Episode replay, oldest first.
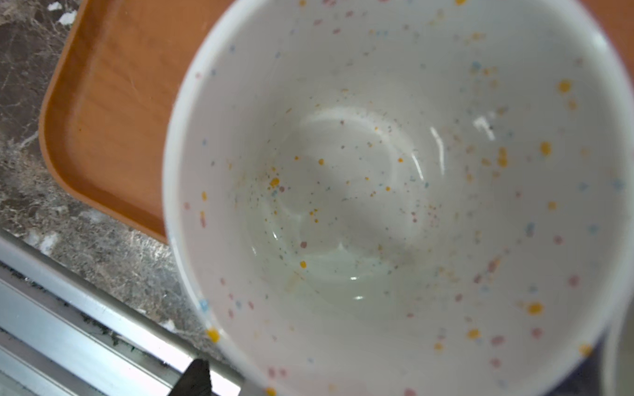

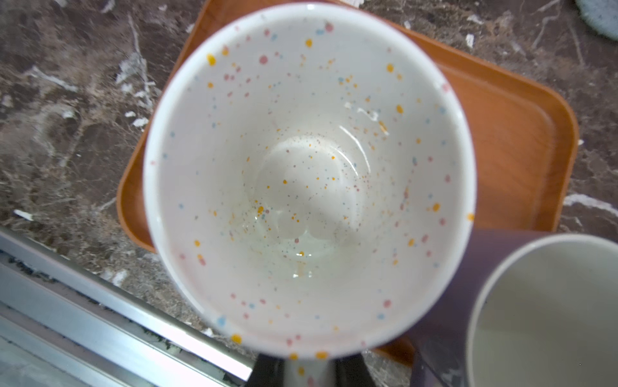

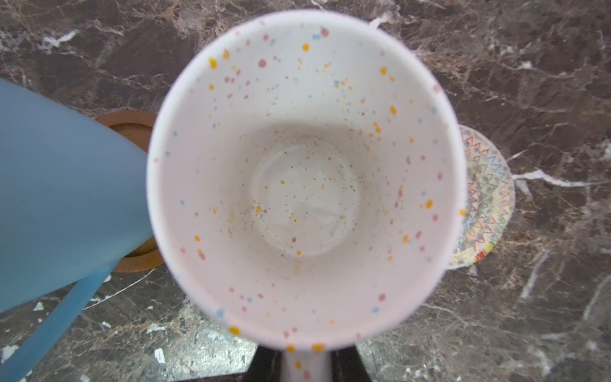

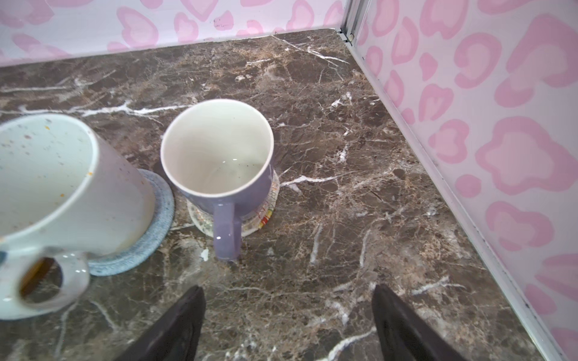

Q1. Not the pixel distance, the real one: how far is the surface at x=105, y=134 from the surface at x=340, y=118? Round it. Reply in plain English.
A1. My estimate is 32cm.

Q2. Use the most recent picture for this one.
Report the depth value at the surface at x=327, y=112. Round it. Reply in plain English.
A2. 31cm from the camera.

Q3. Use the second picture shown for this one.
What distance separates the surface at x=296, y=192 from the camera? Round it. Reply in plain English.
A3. Looks like 13cm.

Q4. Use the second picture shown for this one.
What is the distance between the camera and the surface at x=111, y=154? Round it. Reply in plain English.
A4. About 17cm.

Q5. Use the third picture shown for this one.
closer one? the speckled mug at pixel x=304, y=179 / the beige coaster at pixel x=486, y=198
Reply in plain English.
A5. I'd say the speckled mug.

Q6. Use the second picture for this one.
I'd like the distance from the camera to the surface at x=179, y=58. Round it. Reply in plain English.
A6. Around 17cm.

